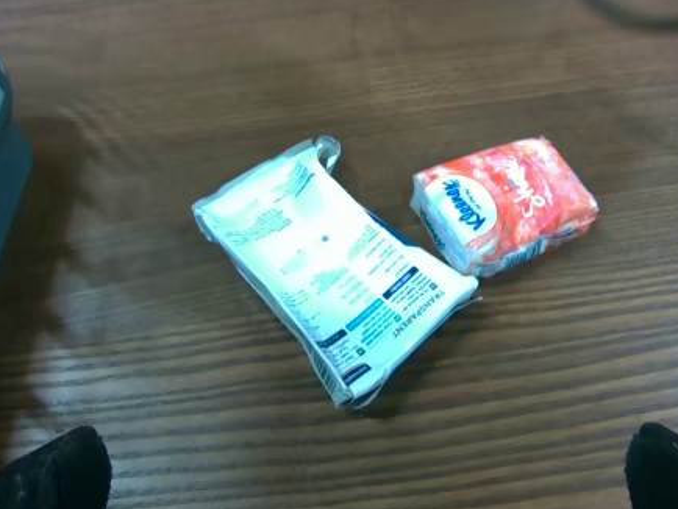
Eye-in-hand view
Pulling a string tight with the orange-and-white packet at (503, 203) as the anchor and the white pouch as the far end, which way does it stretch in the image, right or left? left
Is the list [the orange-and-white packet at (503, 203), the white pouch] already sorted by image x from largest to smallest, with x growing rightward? yes
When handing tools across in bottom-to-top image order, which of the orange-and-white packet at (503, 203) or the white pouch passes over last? the orange-and-white packet
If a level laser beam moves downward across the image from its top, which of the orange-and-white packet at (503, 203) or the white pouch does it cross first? the orange-and-white packet
